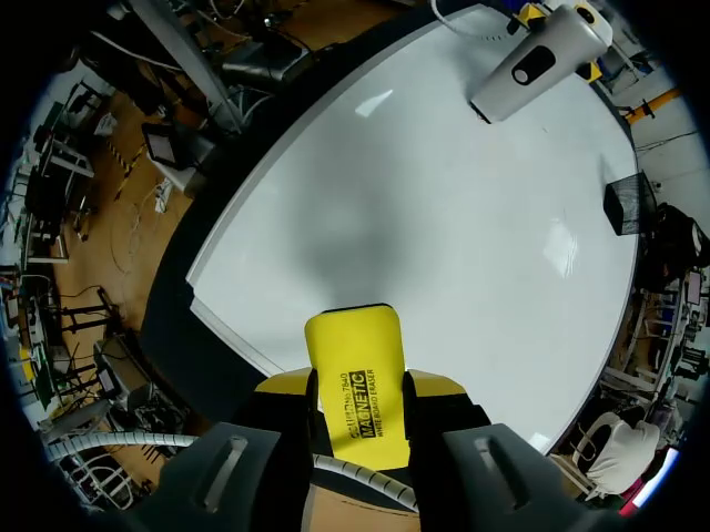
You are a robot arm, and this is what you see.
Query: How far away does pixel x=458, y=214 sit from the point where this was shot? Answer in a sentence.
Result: That's 0.21 meters.
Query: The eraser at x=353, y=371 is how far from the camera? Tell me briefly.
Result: 0.10 meters or so.
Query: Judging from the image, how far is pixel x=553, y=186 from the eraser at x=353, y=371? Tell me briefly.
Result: Estimated: 0.31 meters.
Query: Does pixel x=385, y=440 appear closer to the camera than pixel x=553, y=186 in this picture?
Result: yes
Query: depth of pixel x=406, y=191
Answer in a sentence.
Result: It's about 0.21 meters away.
